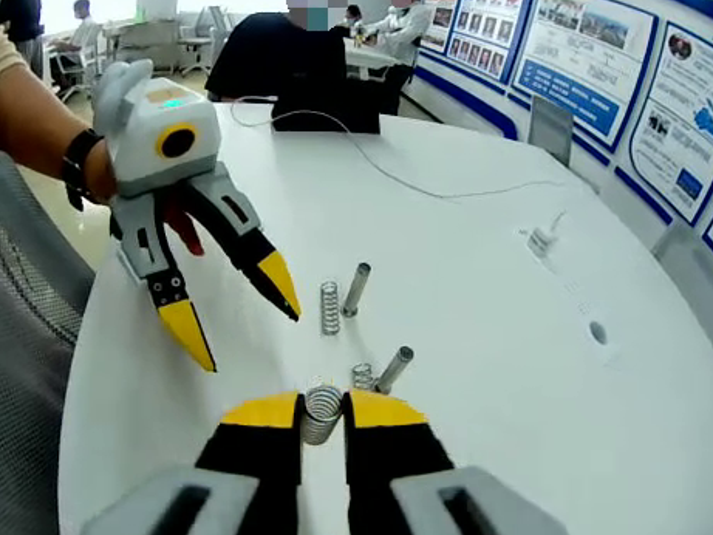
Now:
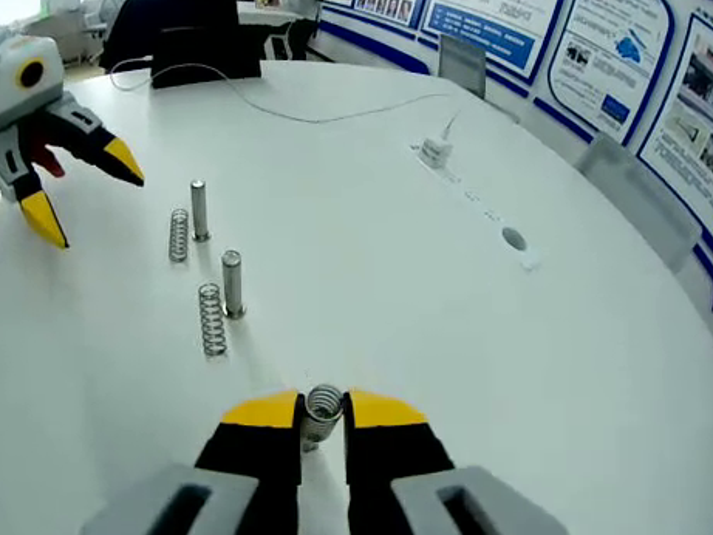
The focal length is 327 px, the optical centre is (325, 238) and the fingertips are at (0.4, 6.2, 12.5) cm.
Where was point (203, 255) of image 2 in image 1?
[352, 331]
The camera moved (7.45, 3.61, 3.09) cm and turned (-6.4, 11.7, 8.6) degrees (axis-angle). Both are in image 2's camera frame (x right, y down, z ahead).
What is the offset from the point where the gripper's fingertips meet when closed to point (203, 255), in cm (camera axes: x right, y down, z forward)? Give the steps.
In image 1: (352, 331)
Lens distortion: too large to triangulate
Depth by eye ≈ 25.5 cm
Right of the camera ≈ -10.0 cm
Down from the camera ≈ 1.4 cm
Offset = (right, down, depth) − fingertips = (-10.0, 1.4, 25.5) − (0.4, 6.2, 12.5) = (-10.4, -4.8, 13.0) cm
Between the fingers? no
